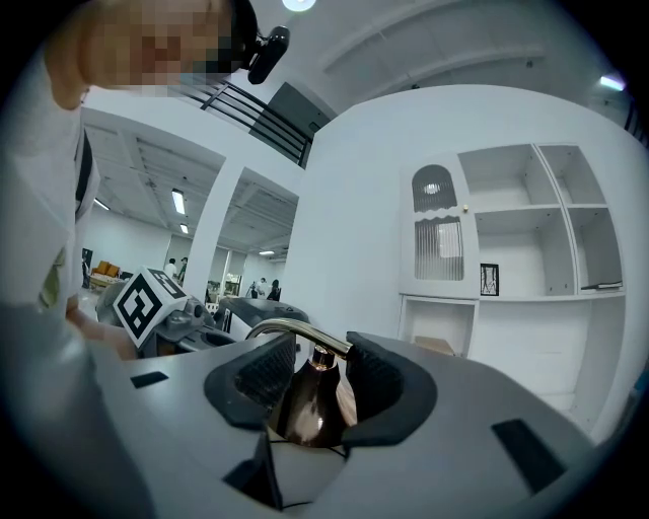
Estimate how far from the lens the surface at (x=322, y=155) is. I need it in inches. About 71.4 inches
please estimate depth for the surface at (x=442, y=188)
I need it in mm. About 531 millimetres
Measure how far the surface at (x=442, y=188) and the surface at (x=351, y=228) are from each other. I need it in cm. About 72.2 centimetres
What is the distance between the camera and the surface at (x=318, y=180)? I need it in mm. About 1701 millimetres
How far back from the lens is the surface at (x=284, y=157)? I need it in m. About 1.791 metres
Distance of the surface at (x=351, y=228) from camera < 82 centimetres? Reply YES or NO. NO
